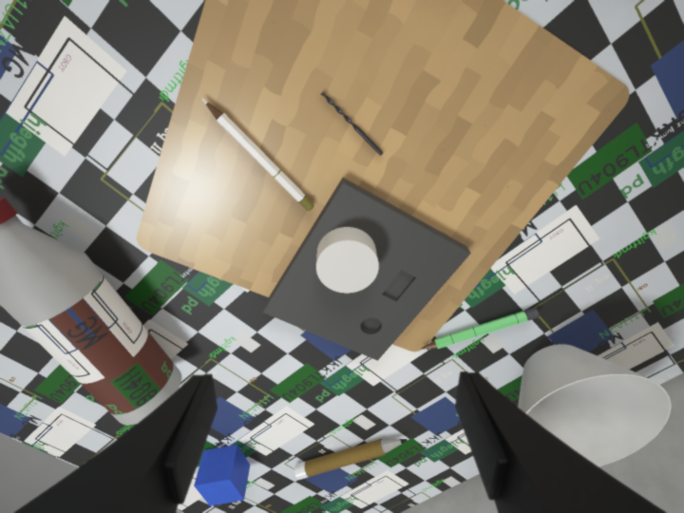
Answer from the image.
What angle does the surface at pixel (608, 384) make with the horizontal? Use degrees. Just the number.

63

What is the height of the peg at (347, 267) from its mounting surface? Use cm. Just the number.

2

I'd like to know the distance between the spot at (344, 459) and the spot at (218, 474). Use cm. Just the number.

14

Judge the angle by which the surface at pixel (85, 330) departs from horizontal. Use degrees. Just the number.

40

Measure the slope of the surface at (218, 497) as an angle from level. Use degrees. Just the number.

0

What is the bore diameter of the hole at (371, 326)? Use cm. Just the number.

2

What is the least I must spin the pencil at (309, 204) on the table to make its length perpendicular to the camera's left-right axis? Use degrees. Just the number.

39

